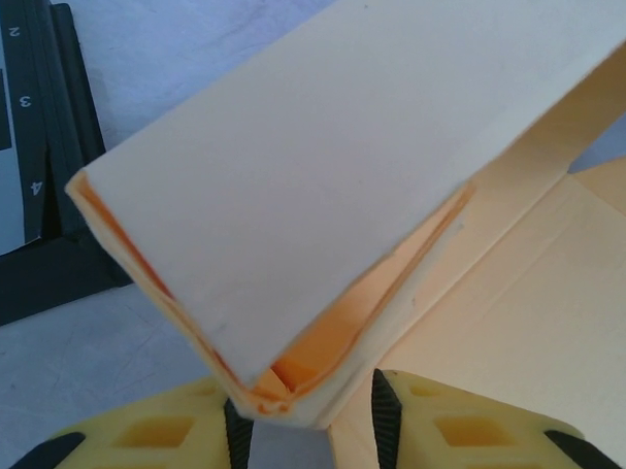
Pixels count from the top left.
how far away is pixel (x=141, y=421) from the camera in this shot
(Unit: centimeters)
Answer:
Approximately 6.7 centimeters.
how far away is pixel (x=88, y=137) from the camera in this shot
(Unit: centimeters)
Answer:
Approximately 17.2 centimeters.
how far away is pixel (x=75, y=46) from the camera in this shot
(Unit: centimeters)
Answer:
Approximately 20.7 centimeters.
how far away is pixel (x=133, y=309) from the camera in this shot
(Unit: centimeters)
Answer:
Approximately 14.8 centimeters.
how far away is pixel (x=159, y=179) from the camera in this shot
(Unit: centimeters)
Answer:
Approximately 6.6 centimeters.
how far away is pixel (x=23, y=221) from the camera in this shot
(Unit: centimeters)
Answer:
Approximately 11.7 centimeters.
